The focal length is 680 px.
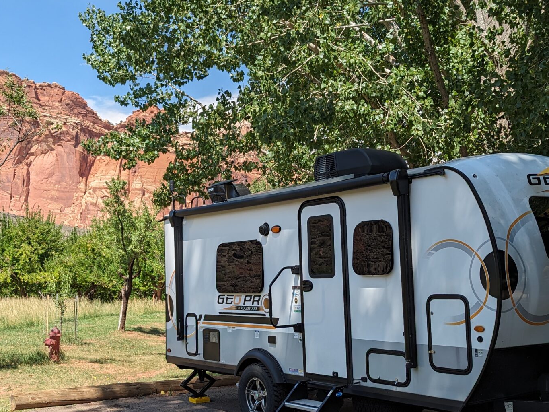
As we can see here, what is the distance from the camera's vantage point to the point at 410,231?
20.7ft

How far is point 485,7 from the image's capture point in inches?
512

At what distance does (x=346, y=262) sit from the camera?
22.6 ft

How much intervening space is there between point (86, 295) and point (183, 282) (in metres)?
31.1

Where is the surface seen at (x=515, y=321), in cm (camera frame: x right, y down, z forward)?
(197, 95, 560)

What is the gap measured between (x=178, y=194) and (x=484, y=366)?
12.2m

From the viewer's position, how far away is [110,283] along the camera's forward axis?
35655 millimetres

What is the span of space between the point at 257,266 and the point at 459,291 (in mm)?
2802

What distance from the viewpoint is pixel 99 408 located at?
9314 mm

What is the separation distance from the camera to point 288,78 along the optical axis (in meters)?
14.1

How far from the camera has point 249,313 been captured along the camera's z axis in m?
8.07

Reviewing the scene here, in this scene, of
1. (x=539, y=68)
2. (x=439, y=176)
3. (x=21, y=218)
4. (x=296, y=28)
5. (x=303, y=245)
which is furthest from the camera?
(x=21, y=218)

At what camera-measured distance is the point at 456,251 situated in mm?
5876

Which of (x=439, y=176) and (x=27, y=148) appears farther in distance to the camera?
(x=27, y=148)

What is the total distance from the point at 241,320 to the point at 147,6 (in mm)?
11529

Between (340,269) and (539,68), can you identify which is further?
(539,68)

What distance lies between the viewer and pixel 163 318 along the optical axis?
27.8 meters

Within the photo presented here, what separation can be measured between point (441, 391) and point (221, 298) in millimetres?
3435

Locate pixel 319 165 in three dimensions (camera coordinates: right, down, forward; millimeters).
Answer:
(522, -468, 8019)

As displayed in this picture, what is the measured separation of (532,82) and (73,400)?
807 centimetres

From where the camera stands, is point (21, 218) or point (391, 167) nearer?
point (391, 167)

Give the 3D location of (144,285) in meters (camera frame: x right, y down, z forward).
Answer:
(-6.98, 4.27, 36.50)

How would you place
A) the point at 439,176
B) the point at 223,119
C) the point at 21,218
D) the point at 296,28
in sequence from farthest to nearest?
the point at 21,218 > the point at 223,119 > the point at 296,28 > the point at 439,176
